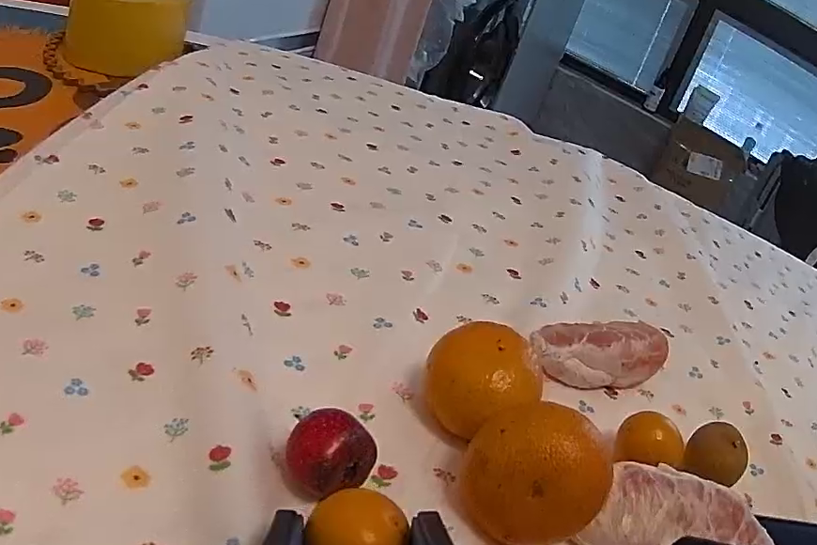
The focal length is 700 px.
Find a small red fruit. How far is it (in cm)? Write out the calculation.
Pixel: (331, 451)
Edges: (283, 466), (371, 436)
Size in the image = √((371 − 283)² + (466 − 436)²) = 93 px
Physical size ≈ 2.5 cm
Distance from the camera = focal length × physical size / size in the image = 700 × 2.5 / 93 = 18.8 cm
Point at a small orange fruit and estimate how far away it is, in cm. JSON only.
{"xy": [358, 538], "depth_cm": 14.3}
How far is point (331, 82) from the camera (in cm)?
45.8
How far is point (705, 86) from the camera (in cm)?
241.3
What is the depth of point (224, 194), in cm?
27.5
